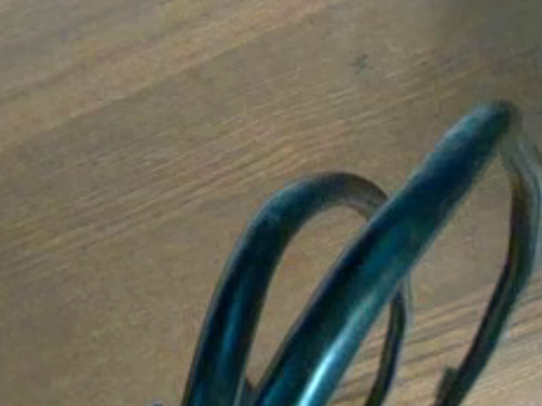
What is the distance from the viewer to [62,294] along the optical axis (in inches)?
20.68

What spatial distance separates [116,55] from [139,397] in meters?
0.258

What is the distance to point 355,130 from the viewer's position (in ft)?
1.789

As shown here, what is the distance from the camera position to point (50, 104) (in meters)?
0.573

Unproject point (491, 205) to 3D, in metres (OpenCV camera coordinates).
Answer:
(0.145, 0.002, 0.521)

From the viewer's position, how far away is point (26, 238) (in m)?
0.541

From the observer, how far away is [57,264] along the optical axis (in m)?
0.533

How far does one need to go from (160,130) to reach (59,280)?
0.131 metres

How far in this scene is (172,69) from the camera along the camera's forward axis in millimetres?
573

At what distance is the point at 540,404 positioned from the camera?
478 mm

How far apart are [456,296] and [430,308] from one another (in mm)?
18

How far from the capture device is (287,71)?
0.564m

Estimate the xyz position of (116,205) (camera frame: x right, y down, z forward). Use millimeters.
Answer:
(-112, 2, 543)

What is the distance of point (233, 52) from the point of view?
22.57 inches

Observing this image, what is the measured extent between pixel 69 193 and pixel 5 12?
0.168m

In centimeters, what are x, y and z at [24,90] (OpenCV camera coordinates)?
(-19.1, -8.7, 57.9)

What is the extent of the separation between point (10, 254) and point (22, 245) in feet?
0.036

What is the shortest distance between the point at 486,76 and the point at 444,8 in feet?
0.201
